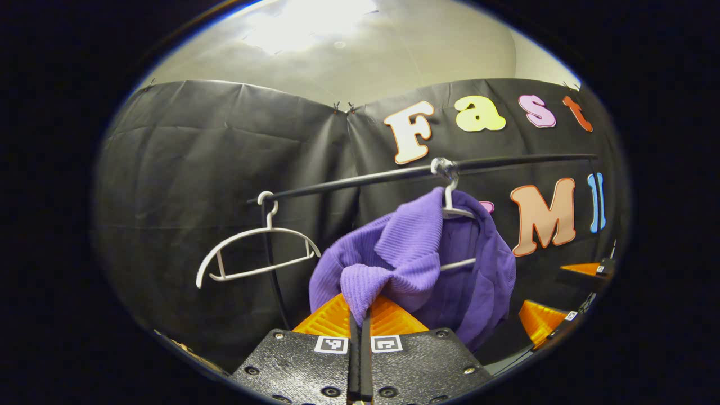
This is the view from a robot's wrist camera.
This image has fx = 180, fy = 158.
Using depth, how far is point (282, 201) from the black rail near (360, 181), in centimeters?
Straight line: 43.1 centimeters.

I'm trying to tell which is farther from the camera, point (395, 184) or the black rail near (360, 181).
I'd go with point (395, 184).

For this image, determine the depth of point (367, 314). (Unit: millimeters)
Around 91 millimeters.

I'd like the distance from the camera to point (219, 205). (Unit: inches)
17.3 inches.

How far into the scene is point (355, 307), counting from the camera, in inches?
Roughly 3.8 inches from the viewpoint.

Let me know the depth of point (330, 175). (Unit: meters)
0.830 meters, roughly.

